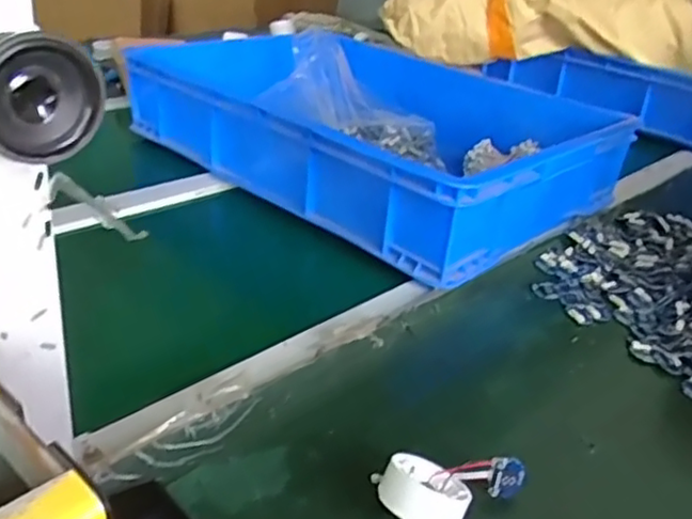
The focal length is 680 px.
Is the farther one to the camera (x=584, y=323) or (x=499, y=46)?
(x=499, y=46)

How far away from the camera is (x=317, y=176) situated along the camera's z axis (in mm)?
749

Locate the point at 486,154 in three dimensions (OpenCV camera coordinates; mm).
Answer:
(192, -144, 925)

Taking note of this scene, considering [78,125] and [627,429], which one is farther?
[627,429]

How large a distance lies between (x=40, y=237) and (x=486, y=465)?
0.311 metres

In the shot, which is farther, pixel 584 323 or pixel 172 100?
pixel 172 100

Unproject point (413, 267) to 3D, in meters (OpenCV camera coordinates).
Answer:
(0.069, 0.008, 0.686)

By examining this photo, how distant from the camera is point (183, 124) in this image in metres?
0.902

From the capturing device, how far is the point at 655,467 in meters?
0.512

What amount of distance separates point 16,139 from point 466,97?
814 mm

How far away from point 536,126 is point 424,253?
37.2cm

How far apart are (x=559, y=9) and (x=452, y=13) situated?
18.8cm

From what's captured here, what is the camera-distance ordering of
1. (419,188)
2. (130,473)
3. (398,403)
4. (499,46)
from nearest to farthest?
(130,473), (398,403), (419,188), (499,46)

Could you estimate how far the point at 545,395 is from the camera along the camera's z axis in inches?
22.02

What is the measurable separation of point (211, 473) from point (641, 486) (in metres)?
0.309

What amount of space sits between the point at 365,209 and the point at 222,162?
24.2 centimetres

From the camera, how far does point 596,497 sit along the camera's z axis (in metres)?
0.474

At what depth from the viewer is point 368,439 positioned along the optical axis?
0.496 meters

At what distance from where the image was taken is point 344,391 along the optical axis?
531mm

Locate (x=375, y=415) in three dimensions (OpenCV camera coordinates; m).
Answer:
(0.022, 0.120, 0.517)

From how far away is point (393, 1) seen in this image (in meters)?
1.280

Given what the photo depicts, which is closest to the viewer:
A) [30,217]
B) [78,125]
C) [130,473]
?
[78,125]

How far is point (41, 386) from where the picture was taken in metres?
0.372
